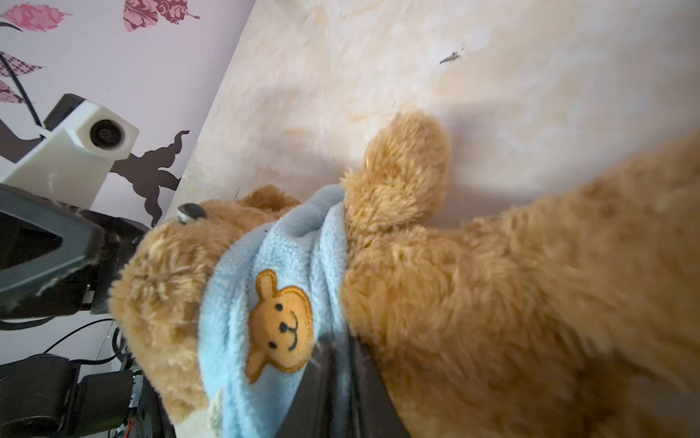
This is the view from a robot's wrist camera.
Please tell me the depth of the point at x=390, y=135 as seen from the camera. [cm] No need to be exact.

Maybe 11cm.

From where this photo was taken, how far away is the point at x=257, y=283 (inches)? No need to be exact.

Close to 4in.

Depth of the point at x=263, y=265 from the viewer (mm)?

Roughly 101mm.

